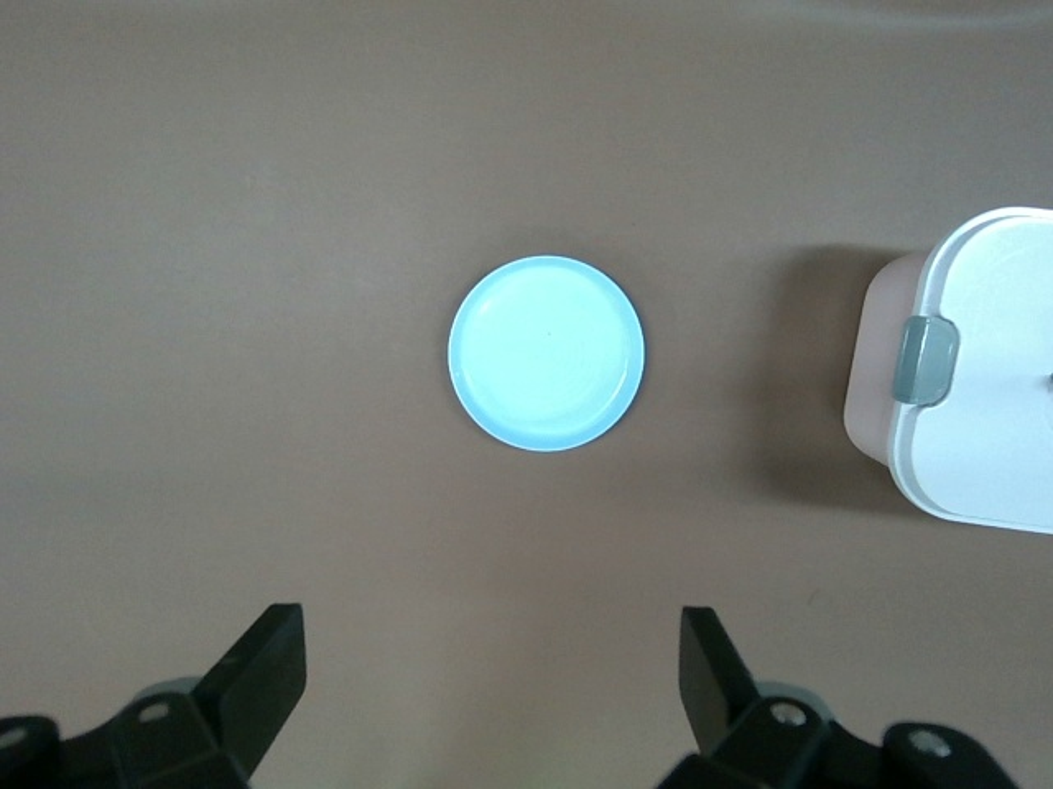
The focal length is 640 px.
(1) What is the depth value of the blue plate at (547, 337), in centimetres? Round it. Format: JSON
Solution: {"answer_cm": 61}
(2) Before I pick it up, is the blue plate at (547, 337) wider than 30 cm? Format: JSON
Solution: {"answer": false}
